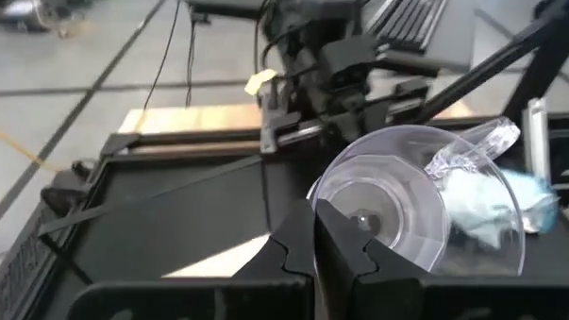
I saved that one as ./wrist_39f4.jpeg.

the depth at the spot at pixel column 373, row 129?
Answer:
About 32.9 cm.
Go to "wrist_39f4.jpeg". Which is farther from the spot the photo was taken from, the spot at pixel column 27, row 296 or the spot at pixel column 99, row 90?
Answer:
It would be the spot at pixel column 99, row 90.
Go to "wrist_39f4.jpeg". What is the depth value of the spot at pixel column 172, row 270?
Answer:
It's roughly 41.7 cm from the lens.
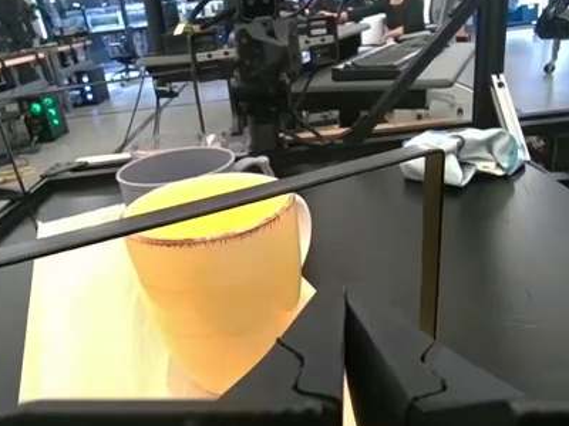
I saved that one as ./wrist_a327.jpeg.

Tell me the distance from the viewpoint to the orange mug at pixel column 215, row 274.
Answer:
20.5 cm, roughly.
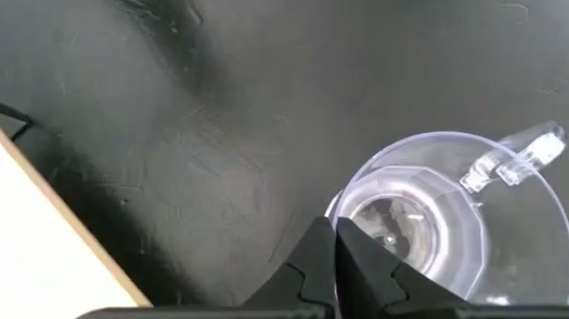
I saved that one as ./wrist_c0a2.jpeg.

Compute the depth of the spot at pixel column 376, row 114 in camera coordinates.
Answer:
It's 22.1 cm away.
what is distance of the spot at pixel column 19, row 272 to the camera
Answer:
Estimated at 17.5 cm.
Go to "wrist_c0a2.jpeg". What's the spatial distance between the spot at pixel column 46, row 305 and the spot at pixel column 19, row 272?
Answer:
Close to 2.2 cm.
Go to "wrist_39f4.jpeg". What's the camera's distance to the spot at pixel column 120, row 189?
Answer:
Maybe 52.8 cm.
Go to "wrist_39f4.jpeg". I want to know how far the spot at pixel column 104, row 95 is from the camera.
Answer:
Around 245.0 cm.
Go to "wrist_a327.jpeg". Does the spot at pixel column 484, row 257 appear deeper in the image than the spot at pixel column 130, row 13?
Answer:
No.
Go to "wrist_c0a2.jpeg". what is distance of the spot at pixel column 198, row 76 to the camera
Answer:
Its depth is about 23.5 cm.
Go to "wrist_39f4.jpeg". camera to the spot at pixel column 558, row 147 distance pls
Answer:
56.0 cm or so.
